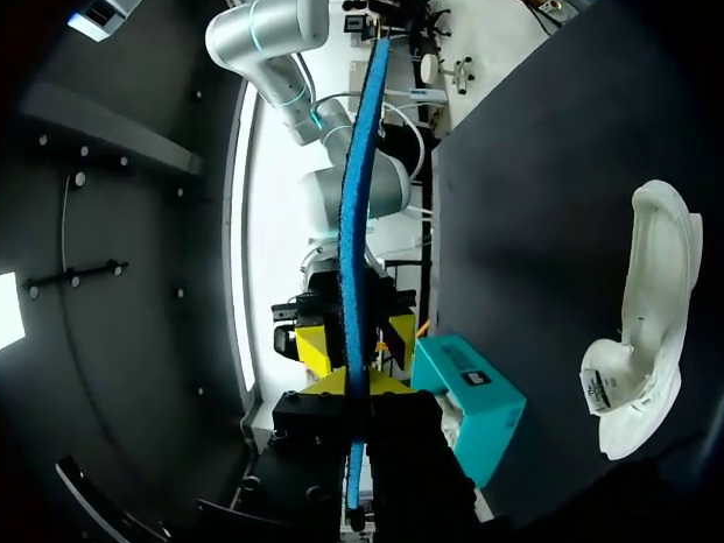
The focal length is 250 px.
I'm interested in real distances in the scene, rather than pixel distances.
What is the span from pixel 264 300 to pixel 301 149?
6.984 ft

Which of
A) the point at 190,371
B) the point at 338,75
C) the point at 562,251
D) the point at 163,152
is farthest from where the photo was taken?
the point at 338,75

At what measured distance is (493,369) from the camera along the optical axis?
470 mm

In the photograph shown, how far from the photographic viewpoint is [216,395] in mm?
2932

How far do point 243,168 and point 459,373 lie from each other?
329.4 centimetres

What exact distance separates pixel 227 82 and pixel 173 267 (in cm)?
280.1

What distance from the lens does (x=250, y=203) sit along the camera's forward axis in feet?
10.045

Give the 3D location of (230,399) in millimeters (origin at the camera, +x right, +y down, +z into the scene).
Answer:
(-2005, 1947, 3006)

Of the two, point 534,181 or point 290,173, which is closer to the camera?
point 534,181

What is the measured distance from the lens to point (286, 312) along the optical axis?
0.211 meters

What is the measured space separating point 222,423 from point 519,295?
4223 millimetres

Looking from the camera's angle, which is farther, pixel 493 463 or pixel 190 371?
pixel 190 371

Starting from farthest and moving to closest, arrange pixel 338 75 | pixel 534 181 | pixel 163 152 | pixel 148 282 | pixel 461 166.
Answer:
pixel 338 75 > pixel 148 282 > pixel 163 152 > pixel 461 166 > pixel 534 181

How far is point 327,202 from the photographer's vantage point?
1.098 feet

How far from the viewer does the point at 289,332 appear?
95.95 inches

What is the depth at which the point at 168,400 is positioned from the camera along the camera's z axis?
78.58 inches

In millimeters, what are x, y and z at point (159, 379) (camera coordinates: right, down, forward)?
(-2368, 1257, 1938)

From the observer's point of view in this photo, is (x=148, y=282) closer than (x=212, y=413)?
Yes

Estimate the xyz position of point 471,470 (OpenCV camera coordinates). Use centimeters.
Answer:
(23.5, 42.0, 35.6)

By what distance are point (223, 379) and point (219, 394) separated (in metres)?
0.312

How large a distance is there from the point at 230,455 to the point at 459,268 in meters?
4.046

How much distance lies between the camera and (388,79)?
9.289ft

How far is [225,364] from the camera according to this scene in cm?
294.3
